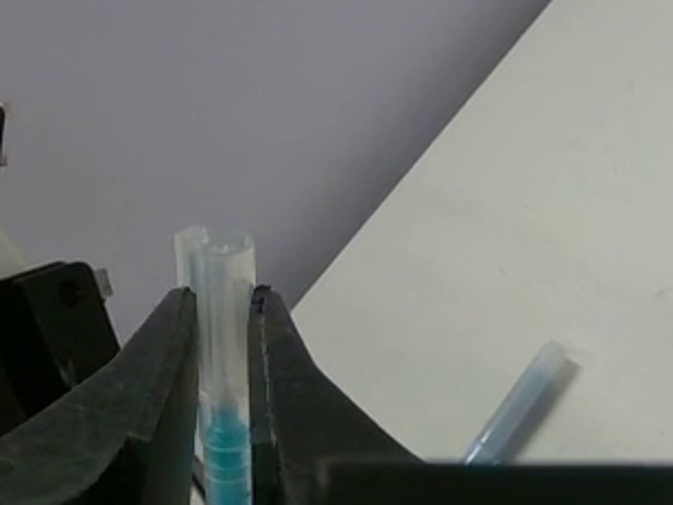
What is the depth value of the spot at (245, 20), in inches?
27.4 in
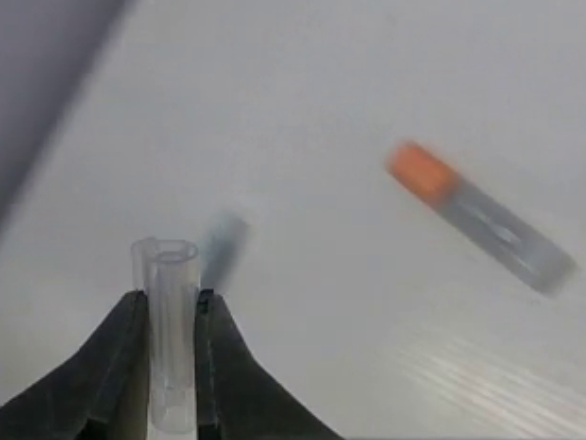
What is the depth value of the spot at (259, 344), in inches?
18.0 in
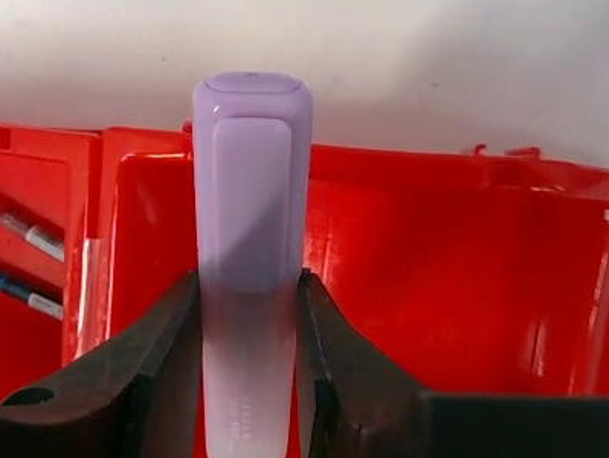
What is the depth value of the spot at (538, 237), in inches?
9.4 in
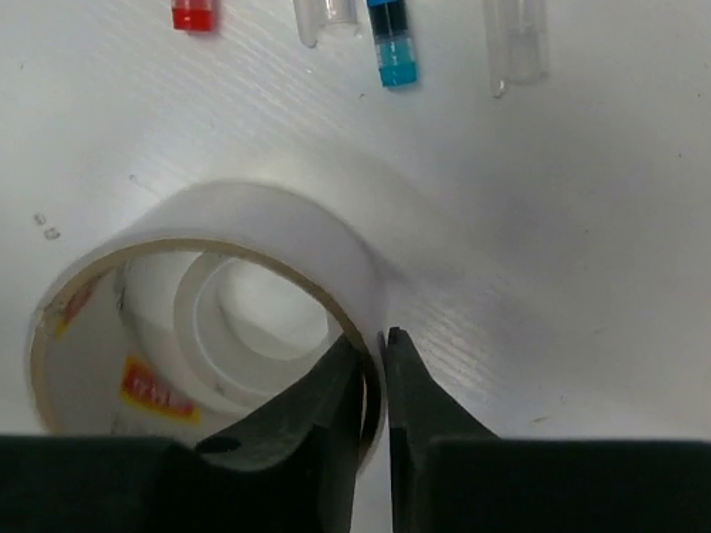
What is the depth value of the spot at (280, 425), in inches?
3.3 in
